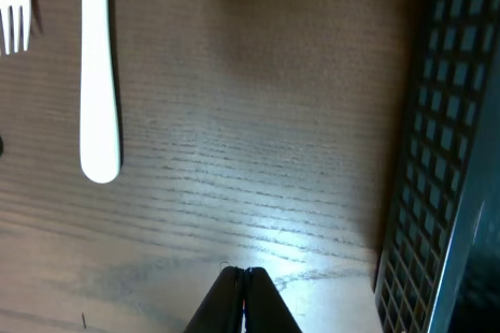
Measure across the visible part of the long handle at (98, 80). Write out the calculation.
Real size ≈ 1.7 cm
Edges: (81, 80), (112, 80)
Apparent size = 112 − 81 = 31 px
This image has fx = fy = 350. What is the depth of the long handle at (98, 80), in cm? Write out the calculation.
Distance from the camera = focal length × real size ÷ apparent size = 350 × 1.7 ÷ 31 = 19.2 cm
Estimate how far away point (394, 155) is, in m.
0.193
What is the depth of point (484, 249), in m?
0.205
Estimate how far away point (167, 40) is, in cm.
17.9
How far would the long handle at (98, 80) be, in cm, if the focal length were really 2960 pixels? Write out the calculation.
Distance from the camera = focal length × real size ÷ apparent size = 2960 × 1.7 ÷ 31 = 162.3 cm
